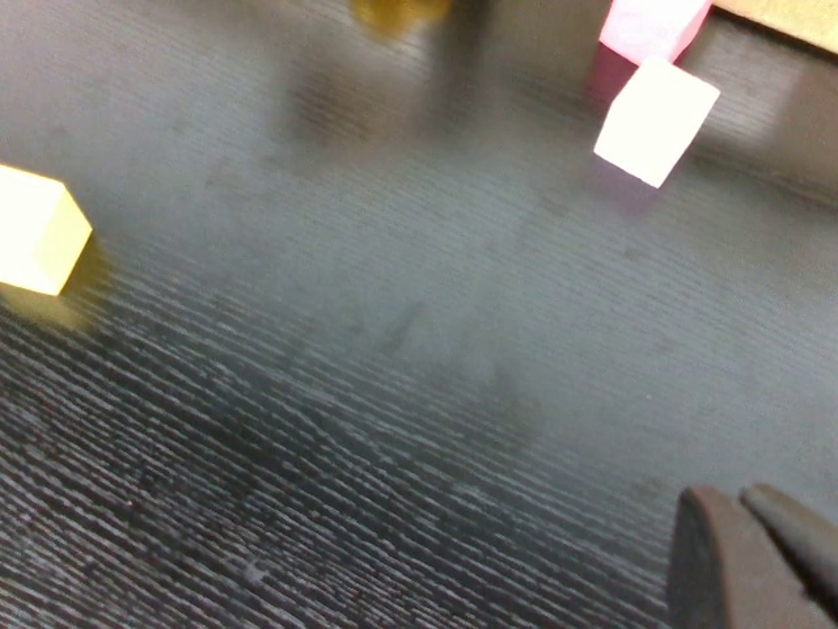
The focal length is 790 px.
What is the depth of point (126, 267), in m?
0.346
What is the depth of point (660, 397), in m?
0.341
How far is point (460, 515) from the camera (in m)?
0.314
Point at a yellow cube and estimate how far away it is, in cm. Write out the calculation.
Pixel: (38, 229)
Edges: (46, 176), (46, 294)
Size in the image = 294 - 176 = 118 px
Actual size: about 4.9 cm
Depth = focal length * actual size / size in the image = 790 * 4.9 / 118 = 32.8 cm
